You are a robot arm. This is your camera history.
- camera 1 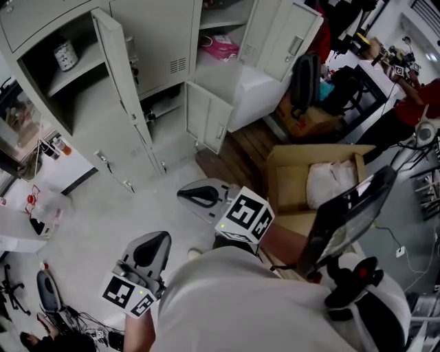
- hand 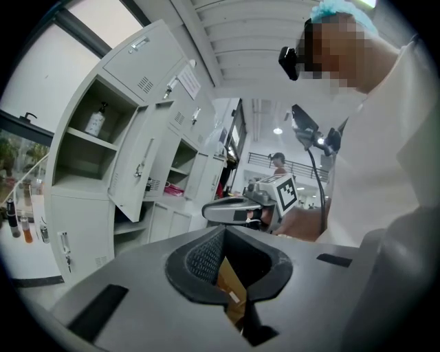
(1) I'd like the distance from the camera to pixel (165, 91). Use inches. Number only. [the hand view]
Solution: 17.3
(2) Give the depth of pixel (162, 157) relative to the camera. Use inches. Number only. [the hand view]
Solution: 22.7
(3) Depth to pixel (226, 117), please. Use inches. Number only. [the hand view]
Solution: 91.4
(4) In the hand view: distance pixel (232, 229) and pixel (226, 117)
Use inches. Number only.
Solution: 105.4
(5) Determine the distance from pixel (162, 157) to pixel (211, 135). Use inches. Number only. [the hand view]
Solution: 27.0
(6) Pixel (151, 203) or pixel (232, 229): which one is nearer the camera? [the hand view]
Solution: pixel (232, 229)
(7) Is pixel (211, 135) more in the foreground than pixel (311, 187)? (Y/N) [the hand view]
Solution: Y
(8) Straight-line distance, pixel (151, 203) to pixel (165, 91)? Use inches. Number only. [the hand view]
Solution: 27.6
